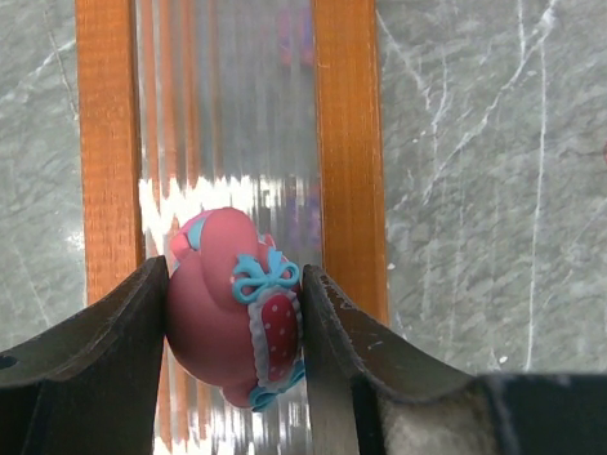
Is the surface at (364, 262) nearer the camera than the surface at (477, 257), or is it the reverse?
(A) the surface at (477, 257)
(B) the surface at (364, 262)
B
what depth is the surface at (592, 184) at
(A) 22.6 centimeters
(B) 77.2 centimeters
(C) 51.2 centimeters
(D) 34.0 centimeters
C
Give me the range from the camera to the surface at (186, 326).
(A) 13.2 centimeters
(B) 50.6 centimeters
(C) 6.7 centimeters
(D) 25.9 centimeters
A
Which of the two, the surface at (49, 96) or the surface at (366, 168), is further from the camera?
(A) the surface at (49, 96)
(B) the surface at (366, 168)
A
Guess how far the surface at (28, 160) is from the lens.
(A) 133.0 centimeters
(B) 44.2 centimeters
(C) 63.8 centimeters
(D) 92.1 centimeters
B
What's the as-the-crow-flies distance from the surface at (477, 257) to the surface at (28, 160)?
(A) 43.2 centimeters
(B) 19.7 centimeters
A
